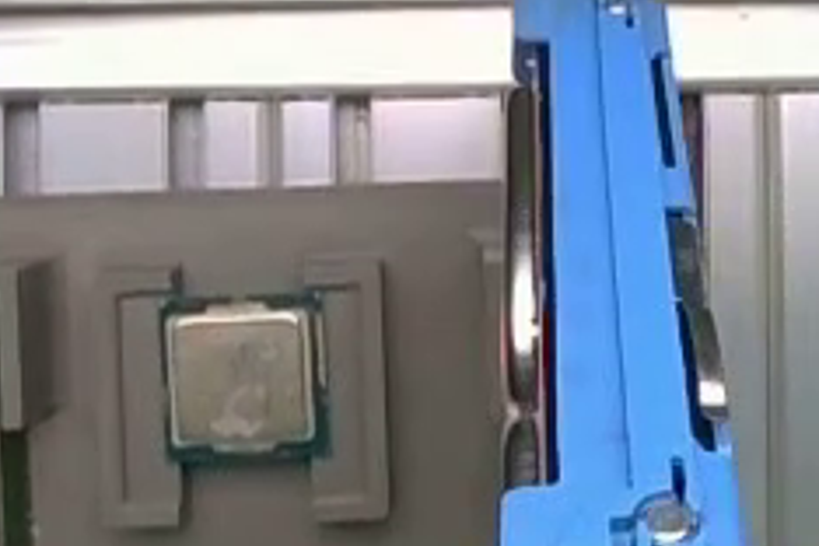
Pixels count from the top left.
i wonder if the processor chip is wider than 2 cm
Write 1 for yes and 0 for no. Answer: 1
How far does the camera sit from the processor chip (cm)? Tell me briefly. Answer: 31.3 cm or so.
